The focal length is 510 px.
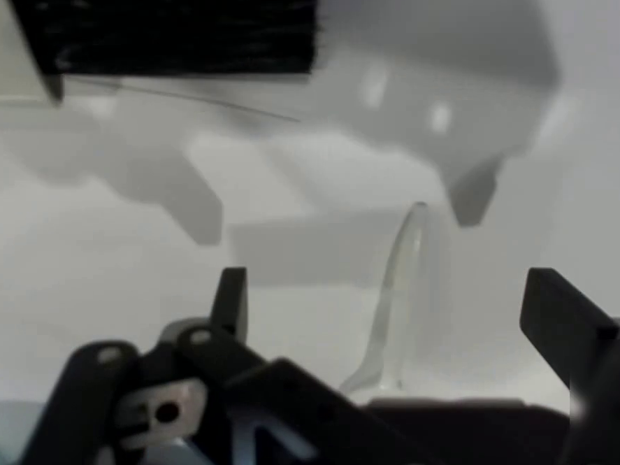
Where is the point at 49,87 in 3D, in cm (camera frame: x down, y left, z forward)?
(-3.6, 6.4, 12.3)

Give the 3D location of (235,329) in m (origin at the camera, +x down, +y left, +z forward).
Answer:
(0.024, 0.018, 0.126)

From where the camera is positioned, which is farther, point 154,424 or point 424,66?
point 424,66

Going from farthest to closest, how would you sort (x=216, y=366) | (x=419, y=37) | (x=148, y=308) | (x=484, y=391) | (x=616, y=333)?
(x=484, y=391) → (x=148, y=308) → (x=419, y=37) → (x=616, y=333) → (x=216, y=366)

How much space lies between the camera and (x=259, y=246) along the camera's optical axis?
186 millimetres

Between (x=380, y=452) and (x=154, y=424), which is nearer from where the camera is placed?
(x=380, y=452)

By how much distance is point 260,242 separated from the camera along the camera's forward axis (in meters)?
0.18

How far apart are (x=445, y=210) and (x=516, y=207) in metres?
0.03

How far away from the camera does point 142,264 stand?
0.606 feet

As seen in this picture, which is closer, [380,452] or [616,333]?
[380,452]

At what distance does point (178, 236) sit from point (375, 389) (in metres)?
0.13

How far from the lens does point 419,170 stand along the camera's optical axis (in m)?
0.17

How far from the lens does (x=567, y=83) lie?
0.16 meters

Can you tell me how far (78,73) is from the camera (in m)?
0.12

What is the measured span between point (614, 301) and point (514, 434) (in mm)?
163

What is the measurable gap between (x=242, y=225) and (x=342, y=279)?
0.05m

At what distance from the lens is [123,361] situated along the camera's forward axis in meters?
0.10

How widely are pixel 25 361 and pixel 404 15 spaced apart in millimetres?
195

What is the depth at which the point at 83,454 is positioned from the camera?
0.264ft

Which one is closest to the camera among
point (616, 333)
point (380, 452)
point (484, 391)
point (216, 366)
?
point (380, 452)

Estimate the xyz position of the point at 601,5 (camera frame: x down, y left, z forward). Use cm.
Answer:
(-6.4, -8.1, 14.8)

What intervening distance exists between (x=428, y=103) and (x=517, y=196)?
52 mm

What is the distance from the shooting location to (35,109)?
0.15 m
